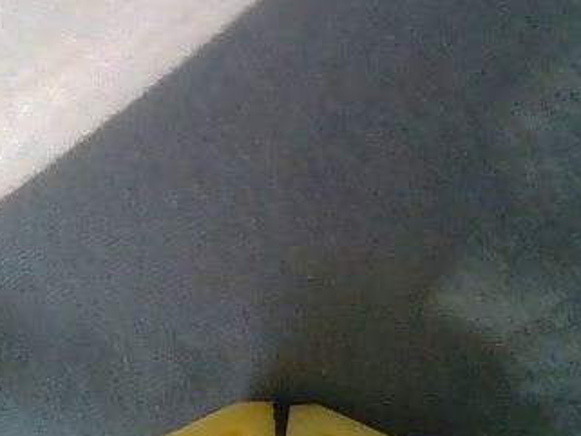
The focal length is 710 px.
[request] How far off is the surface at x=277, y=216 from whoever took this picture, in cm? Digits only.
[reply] 9.4
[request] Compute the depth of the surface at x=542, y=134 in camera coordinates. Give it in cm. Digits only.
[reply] 8.3
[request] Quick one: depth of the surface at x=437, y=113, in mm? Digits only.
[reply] 85
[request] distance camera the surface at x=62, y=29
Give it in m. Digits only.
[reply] 0.096
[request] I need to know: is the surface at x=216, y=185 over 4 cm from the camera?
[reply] Yes
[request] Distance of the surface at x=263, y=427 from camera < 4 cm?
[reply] No
